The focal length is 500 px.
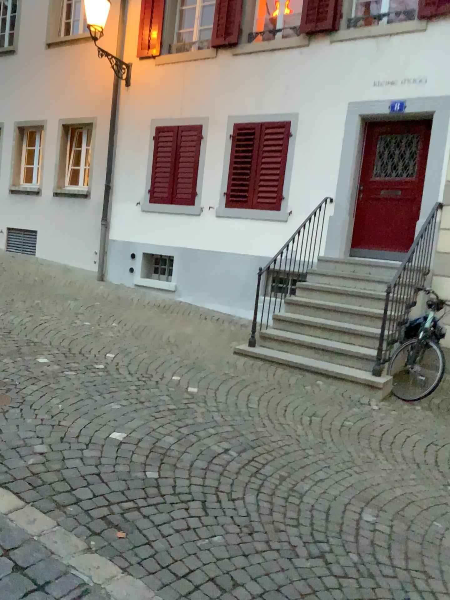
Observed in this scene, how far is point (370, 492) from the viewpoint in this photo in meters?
3.04

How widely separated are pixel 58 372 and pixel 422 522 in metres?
2.94

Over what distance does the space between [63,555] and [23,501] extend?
0.43 metres

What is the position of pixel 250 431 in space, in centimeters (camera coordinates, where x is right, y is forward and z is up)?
(20, 366, -102)

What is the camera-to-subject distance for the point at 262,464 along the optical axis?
10.4ft

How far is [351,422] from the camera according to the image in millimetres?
4215

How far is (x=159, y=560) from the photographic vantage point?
7.01 feet

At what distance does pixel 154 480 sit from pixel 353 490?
1222mm

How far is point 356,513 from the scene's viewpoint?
2777mm

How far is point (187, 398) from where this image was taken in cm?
414

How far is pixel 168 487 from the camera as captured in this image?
2711mm

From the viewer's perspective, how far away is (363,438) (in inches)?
153

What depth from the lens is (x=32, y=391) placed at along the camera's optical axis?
371 cm

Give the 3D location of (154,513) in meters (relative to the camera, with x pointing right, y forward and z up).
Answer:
(-0.34, 2.46, -1.09)

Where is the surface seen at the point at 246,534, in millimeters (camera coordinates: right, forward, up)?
(107, 2420, -1173)
